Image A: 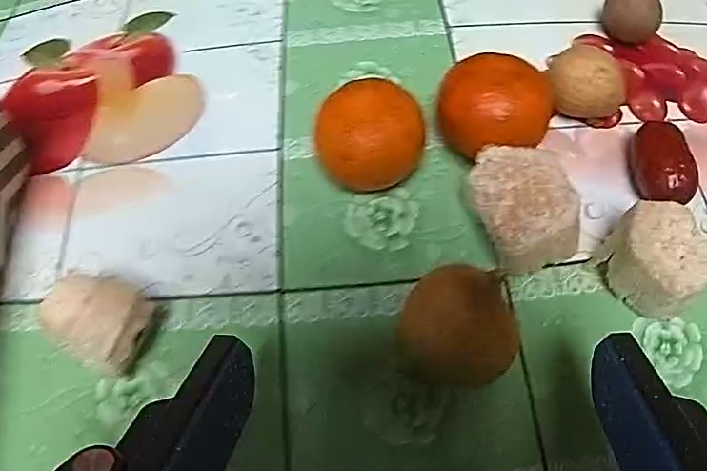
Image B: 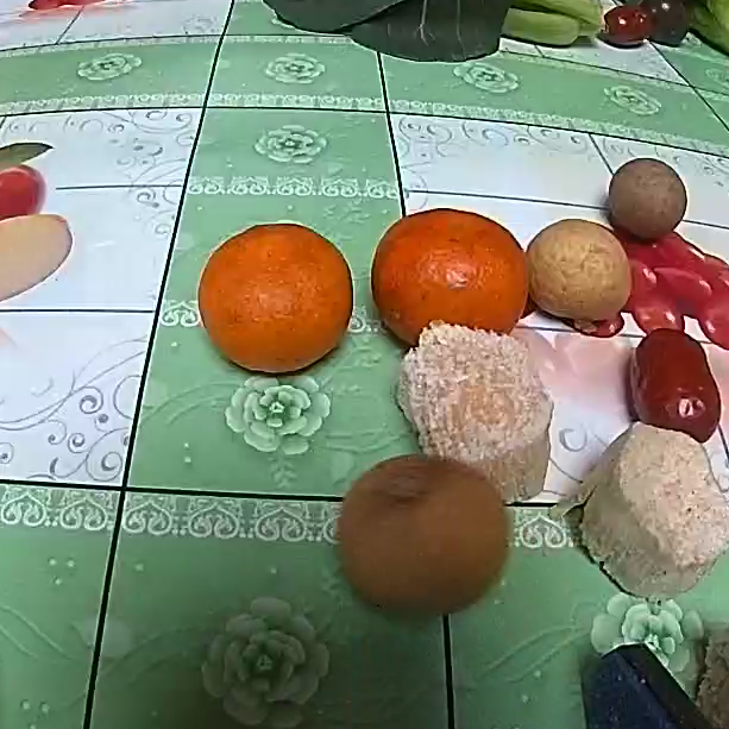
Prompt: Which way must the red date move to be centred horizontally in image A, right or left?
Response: left

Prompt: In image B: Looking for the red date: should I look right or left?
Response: right

